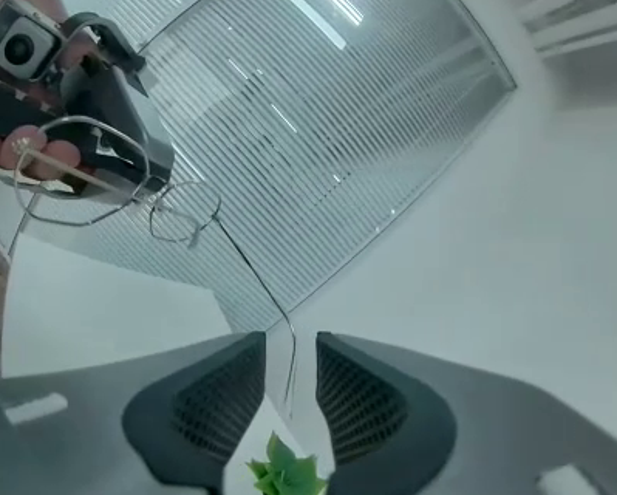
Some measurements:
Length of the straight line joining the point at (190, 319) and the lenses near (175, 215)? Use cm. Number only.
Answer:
34.6
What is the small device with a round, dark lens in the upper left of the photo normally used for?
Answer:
It is normally used for capturing images or video.
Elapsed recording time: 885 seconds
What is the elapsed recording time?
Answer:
The elapsed recording time is 885 seconds.
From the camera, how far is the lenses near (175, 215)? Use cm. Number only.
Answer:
70.7
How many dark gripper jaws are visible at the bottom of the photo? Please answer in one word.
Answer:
Two
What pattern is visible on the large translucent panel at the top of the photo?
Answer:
Narrow parallel lines
